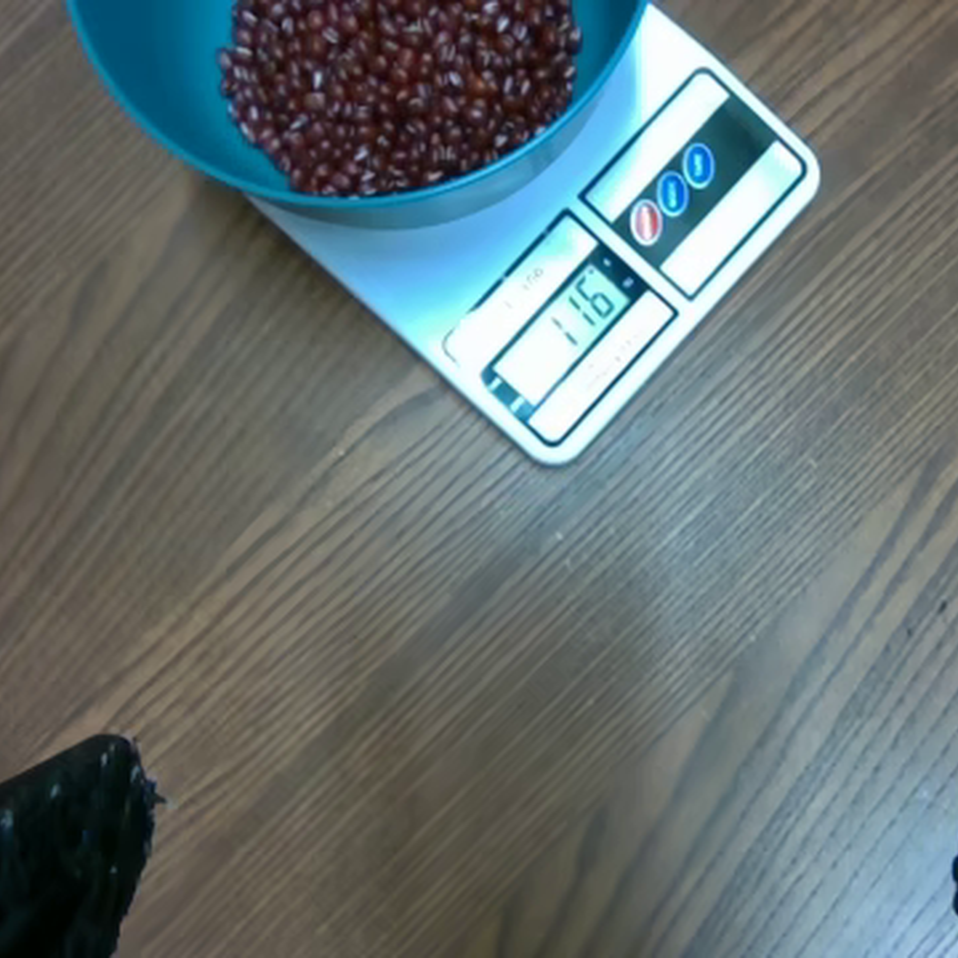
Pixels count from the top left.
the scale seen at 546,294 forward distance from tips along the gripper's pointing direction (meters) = 0.238
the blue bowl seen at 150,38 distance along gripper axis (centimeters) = 22.1
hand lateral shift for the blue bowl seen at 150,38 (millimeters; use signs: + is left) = 127
